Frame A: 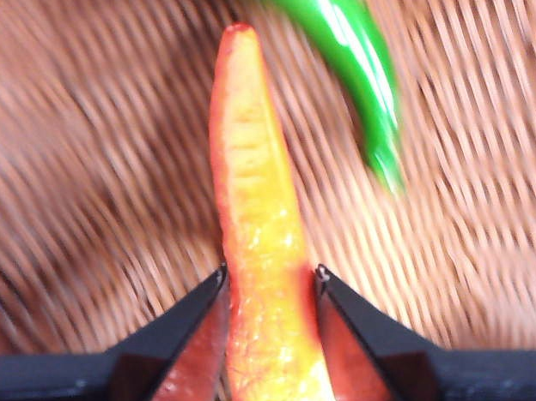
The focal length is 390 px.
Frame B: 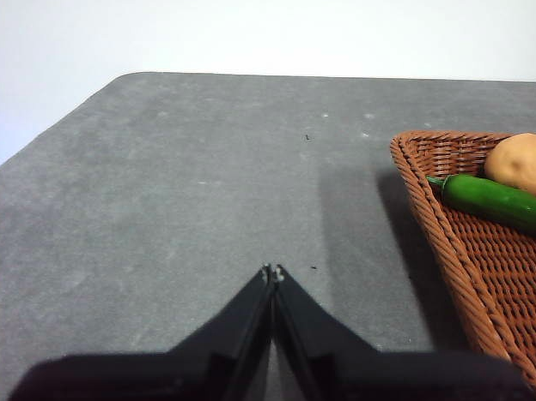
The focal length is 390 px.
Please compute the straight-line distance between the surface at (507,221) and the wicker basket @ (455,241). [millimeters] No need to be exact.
About 106mm

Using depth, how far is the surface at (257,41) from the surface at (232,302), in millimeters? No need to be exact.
About 695mm

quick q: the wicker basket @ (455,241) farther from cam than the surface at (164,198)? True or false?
False

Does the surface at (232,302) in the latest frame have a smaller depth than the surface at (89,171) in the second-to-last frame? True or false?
True

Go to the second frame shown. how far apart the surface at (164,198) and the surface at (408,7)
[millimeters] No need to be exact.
About 567mm

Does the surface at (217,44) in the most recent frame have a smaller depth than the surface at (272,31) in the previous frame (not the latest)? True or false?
False

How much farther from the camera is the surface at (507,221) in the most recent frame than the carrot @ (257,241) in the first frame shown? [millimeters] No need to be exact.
192mm

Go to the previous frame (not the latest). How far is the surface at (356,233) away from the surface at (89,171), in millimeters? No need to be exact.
About 108mm

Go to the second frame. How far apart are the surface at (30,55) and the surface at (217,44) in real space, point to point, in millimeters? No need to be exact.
About 346mm

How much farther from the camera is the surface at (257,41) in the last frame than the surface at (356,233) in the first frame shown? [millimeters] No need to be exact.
556mm

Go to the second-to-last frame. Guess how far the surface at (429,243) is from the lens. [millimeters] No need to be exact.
About 166mm

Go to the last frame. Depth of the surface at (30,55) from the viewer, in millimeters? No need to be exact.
About 727mm

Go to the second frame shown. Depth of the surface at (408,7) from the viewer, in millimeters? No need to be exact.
About 680mm

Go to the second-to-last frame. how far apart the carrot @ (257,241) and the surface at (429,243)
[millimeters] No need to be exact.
About 90mm

